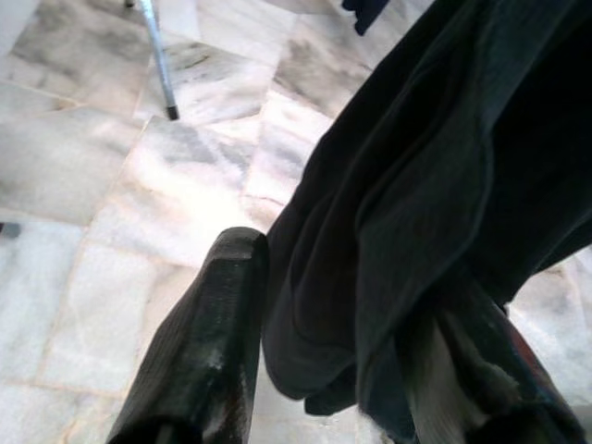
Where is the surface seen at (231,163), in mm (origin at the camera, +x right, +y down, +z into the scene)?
(-162, -137, 887)

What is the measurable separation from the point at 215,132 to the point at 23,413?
0.658 metres

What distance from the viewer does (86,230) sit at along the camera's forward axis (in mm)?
726

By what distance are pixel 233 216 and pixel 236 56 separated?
0.526 m

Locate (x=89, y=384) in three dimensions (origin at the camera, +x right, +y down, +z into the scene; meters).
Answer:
(-0.350, 0.272, 0.613)

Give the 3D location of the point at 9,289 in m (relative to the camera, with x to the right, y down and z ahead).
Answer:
(-0.504, 0.121, 0.641)

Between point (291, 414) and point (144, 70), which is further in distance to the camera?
point (144, 70)

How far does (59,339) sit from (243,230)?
69.5 centimetres

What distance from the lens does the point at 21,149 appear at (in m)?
0.775

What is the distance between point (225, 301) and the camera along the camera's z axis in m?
0.063

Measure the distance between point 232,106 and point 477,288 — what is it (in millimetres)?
978

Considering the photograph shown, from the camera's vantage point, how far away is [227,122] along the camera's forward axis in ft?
3.090

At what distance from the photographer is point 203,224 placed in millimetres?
798

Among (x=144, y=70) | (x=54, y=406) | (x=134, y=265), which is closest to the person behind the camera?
(x=54, y=406)

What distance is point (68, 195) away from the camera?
0.750m

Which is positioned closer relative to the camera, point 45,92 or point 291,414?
point 291,414

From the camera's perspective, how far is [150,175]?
817 millimetres

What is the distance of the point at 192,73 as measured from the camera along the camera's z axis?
99.3cm

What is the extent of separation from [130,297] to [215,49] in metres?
0.739

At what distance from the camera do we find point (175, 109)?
2.944ft

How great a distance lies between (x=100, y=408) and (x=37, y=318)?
189mm

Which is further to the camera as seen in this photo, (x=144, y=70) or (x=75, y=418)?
(x=144, y=70)

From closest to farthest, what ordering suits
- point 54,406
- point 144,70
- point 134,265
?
point 54,406, point 134,265, point 144,70
